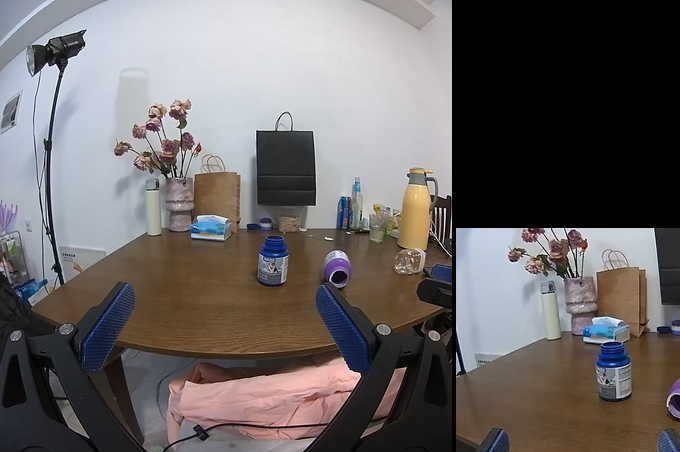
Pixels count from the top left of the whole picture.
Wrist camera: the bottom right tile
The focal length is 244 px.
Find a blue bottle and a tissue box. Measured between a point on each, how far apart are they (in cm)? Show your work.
Blue bottle: at (613, 371), depth ≈ 41.2 cm
Tissue box: at (606, 331), depth ≈ 79.1 cm
Difference across the image ≈ 12.5 cm
Depth difference = 79.1 - 41.2 = 37.9 cm
Distance = √(difference across the image² + depth difference²) = √(12.5² + 37.9²) = 39.9 cm
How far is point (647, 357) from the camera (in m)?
0.650
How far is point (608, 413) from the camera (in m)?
0.398
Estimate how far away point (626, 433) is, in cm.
33.9
